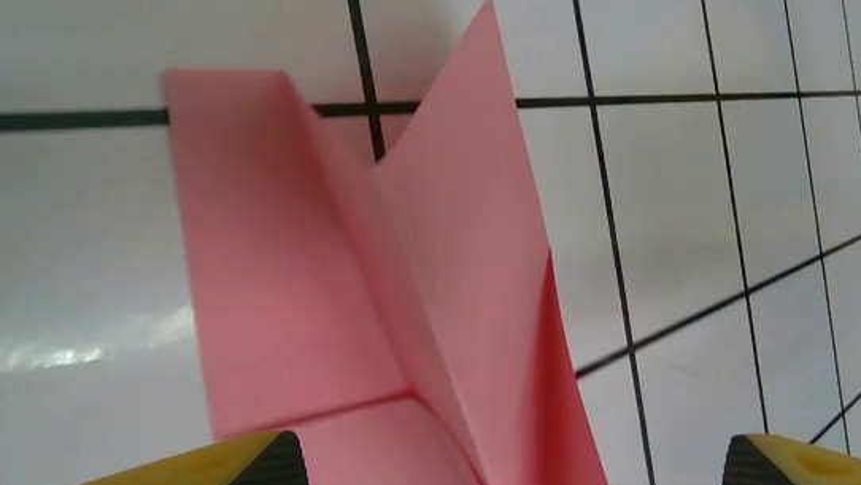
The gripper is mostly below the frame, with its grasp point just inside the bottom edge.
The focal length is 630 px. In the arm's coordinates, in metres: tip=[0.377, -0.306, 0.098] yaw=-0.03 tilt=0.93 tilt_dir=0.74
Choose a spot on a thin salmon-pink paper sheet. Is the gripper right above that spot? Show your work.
Thin salmon-pink paper sheet: at (378, 312)
Going straight down, the gripper lands at: (273, 404)
Gap right in the image ≈ 0.028 m
Gap up in the image ≈ 0.023 m
Image right, in the arm's axes = (cos(yaw), sin(yaw)) = (cos(-0.03), sin(-0.03)) = (1.000, -0.030)
Image up, in the arm's axes = (-sin(yaw), cos(yaw)) = (0.030, 1.000)
Move = gap right × image right + gap up × image up = 0.028 × (1.000, -0.030) + 0.023 × (0.030, 1.000) = (0.029, 0.022) m
New position = tip + move = (0.377, -0.306) + (0.029, 0.022) = (0.406, -0.284) m
Distance to move = √(0.029² + 0.022²) = 0.036 m
Lined up (within 0.02 m)? 0.036 ≥ 0.02, so no
